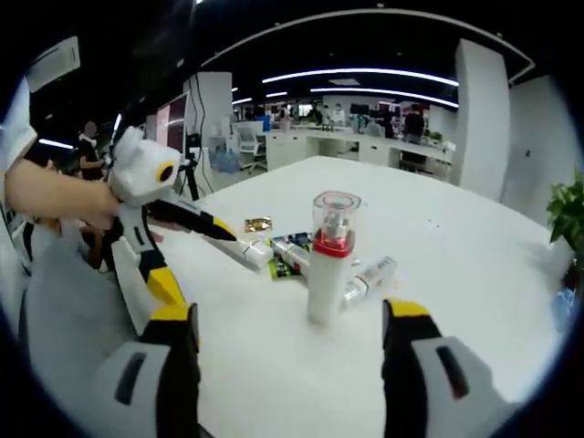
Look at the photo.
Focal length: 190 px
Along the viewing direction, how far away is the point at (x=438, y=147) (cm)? 340.5
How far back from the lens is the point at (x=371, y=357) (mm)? 168
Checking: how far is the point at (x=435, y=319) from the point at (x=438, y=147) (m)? 5.055
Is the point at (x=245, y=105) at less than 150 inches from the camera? No.
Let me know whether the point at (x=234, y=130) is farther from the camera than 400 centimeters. No.
